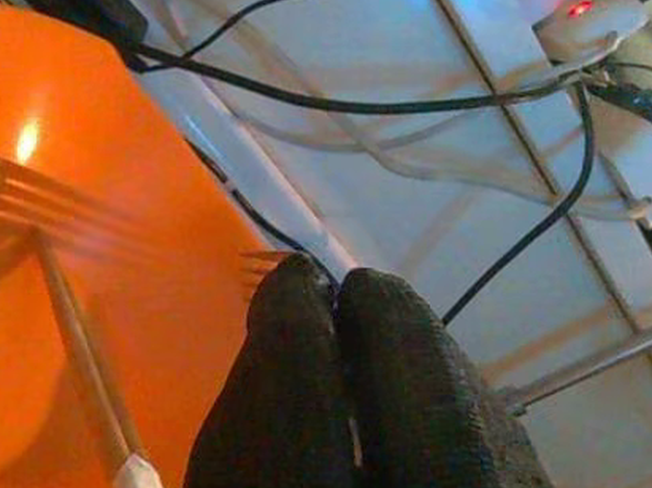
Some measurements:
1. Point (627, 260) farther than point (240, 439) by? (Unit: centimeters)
44 centimeters.
